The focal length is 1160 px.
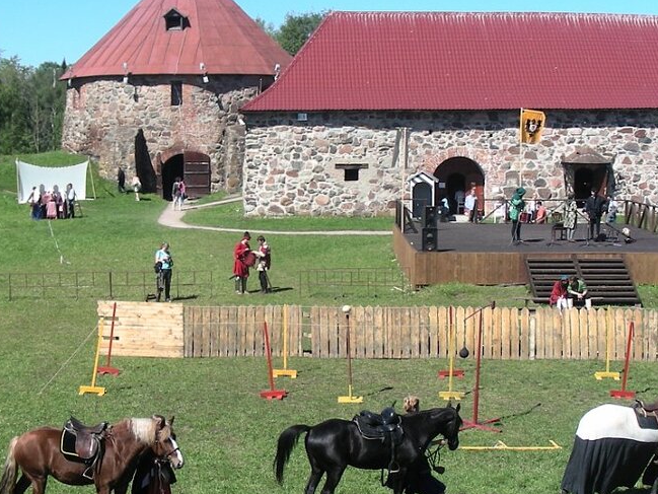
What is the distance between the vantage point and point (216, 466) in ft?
49.9

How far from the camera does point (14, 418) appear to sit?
17.3 meters

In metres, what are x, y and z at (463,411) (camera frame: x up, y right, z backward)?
(-2.64, 2.16, -18.67)

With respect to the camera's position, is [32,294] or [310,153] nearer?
[32,294]

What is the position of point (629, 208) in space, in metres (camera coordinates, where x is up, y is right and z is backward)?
(1.19, 9.36, -36.88)

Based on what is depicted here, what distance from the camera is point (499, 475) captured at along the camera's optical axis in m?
15.2

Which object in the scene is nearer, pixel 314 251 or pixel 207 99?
pixel 314 251

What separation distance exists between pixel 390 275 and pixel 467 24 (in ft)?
58.8

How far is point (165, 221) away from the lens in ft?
135

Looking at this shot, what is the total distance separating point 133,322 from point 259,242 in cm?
1355

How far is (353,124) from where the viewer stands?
1636 inches

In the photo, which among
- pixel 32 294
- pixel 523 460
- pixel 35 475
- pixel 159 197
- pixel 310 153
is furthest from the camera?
pixel 159 197

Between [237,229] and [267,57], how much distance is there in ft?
52.1

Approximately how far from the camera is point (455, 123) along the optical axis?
41607 millimetres

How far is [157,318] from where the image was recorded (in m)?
22.0

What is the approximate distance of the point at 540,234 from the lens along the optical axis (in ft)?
111

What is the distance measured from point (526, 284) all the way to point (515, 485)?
1449 centimetres

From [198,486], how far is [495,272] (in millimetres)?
16011

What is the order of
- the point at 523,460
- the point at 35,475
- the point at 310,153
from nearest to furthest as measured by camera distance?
1. the point at 35,475
2. the point at 523,460
3. the point at 310,153

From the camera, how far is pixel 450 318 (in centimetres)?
2156

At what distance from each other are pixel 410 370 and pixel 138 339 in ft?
17.2

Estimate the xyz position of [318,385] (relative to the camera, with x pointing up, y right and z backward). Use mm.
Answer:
(-2431, -178, -20189)

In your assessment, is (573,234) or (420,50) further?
(420,50)
